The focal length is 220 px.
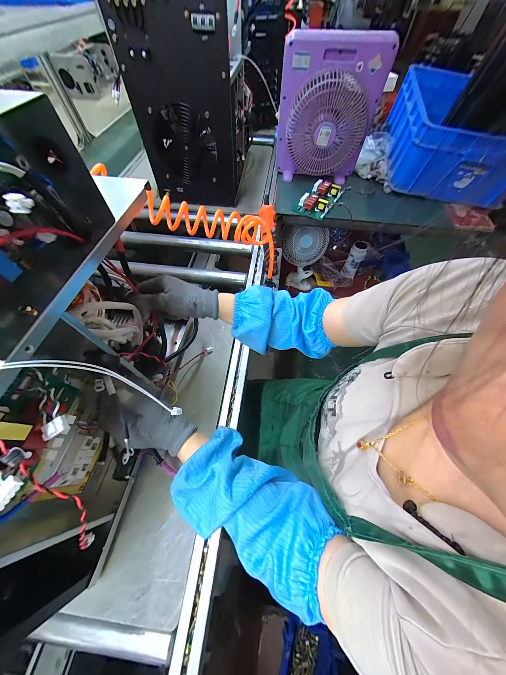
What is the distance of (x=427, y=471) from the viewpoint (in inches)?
6.93

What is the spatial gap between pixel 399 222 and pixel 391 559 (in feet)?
2.97

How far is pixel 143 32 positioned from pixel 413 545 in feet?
3.20

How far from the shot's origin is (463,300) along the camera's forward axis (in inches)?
7.67

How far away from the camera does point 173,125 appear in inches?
25.73

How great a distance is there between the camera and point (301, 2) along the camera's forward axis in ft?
4.62

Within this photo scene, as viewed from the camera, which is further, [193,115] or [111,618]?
[193,115]

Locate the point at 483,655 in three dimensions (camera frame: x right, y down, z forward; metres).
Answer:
(0.124, 0.170, 0.117)

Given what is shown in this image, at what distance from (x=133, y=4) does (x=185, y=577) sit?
110.1cm

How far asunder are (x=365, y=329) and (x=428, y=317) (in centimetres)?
8.1

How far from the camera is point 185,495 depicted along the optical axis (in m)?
0.29

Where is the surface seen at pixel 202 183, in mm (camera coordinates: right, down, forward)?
(-175, -532, 754)

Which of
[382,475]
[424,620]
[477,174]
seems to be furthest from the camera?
[477,174]

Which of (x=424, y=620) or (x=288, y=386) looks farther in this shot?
(x=288, y=386)

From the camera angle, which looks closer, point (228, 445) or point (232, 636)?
point (228, 445)

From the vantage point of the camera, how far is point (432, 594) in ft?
0.47

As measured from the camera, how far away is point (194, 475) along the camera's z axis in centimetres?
28.8

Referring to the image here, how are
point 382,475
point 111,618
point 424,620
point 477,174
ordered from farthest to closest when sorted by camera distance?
point 477,174 > point 111,618 > point 382,475 > point 424,620

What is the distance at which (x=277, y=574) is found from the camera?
0.748 ft

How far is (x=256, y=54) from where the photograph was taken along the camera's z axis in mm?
871

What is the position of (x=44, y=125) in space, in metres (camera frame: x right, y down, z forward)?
(-0.182, -0.186, 0.191)

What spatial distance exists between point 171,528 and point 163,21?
1.03 meters

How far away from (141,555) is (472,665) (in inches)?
16.91
